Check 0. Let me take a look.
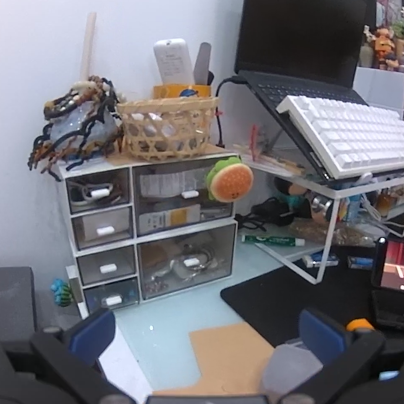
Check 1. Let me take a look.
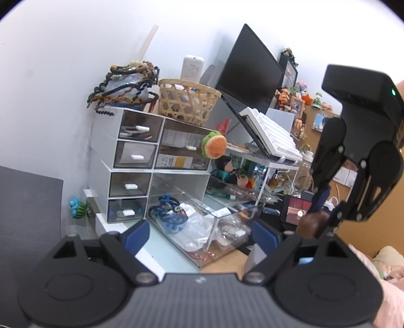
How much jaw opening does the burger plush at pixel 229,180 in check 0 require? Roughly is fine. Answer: 0.06 m.
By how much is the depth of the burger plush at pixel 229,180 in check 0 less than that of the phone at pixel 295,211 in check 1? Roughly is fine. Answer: 0.08 m.
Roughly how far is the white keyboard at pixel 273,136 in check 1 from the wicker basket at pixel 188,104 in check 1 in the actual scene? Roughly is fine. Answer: 0.22 m.
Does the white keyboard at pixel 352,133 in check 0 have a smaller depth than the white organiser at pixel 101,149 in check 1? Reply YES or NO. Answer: NO.
